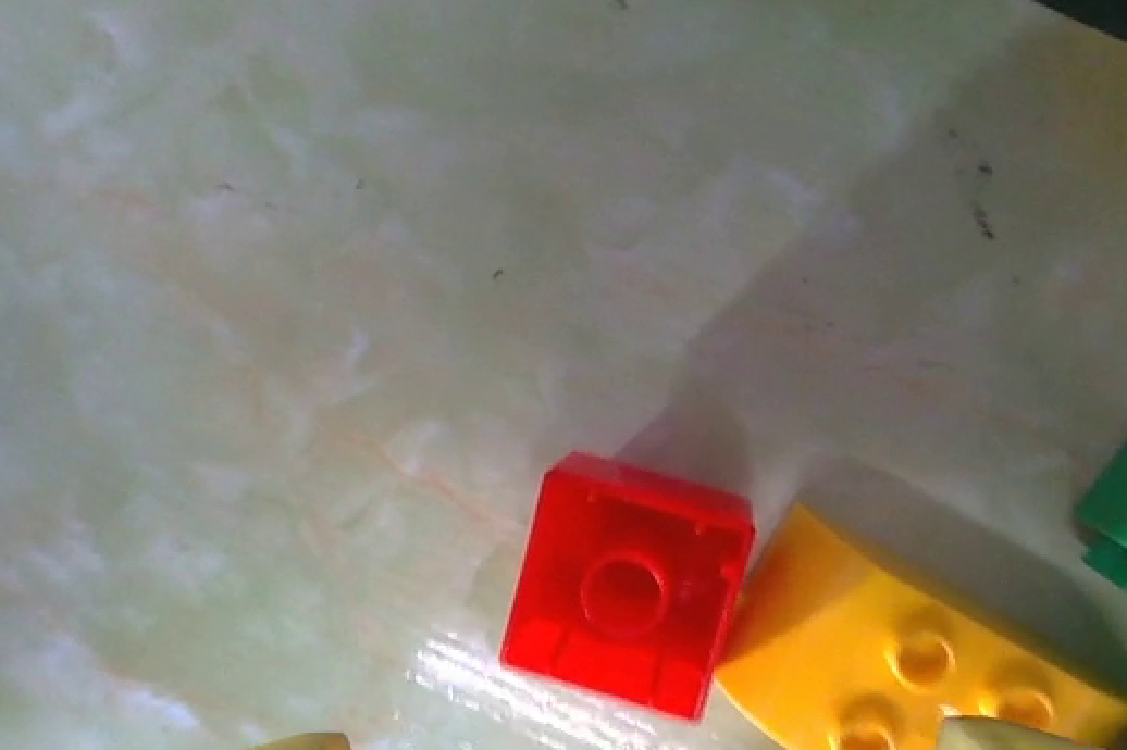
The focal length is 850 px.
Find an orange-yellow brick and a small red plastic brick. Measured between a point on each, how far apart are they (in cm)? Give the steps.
Orange-yellow brick: at (851, 659), depth ≈ 12.6 cm
Small red plastic brick: at (634, 564), depth ≈ 12.6 cm
Gap across the image ≈ 3.6 cm
Depth gap = 12.6 − 12.6 = 0.0 cm
Total distance = √(gap across the image² + depth gap²) = √(3.6² + 0.0²) = 3.6 cm
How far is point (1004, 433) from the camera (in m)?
0.137
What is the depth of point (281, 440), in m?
0.153
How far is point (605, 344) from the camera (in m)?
0.143
